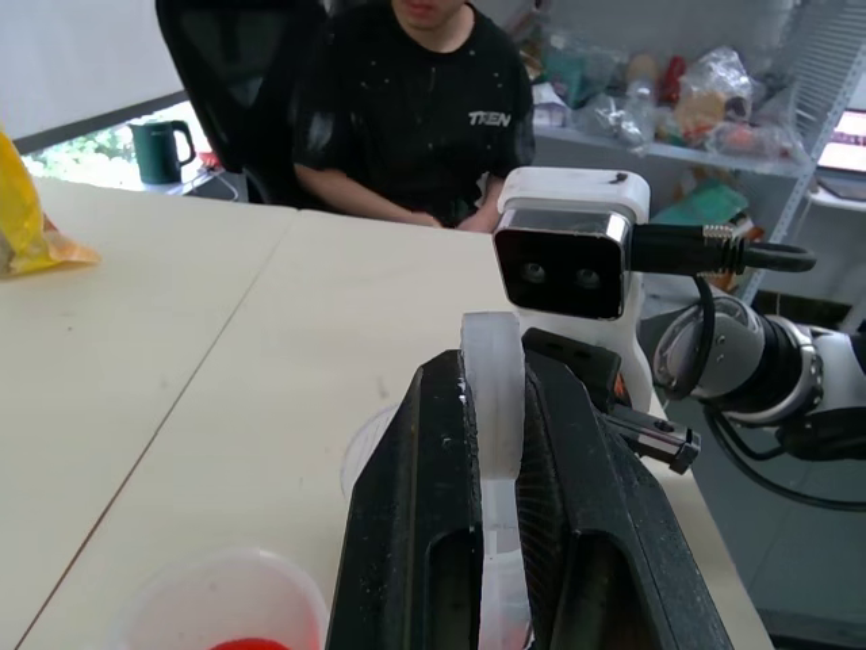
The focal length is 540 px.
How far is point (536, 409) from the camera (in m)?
0.078
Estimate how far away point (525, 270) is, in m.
0.175
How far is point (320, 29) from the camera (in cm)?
96.1
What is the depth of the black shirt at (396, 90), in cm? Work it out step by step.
Actual size ≈ 44.8 cm
Edges: (311, 55), (534, 148)
Size in the image = √((534 - 311)² + (148 - 55)²) = 242 px
Depth = focal length × actual size / size in the image = 540 × 44.8 / 242 = 100.0 cm
